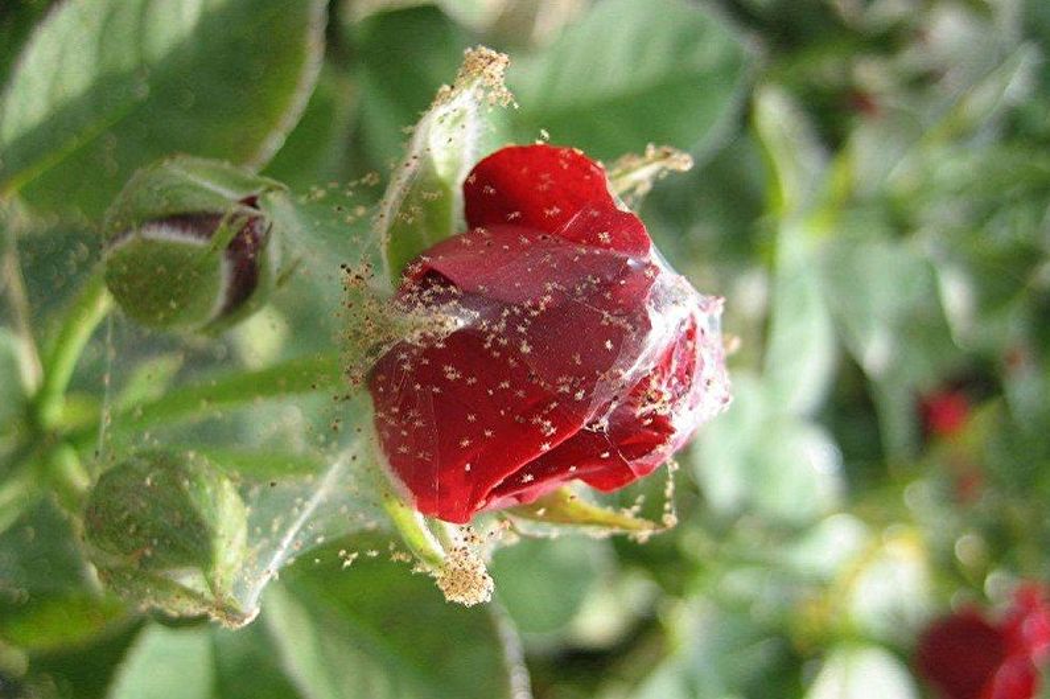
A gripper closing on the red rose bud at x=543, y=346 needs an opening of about 2.5 cm.
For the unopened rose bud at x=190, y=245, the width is 1.4 cm.
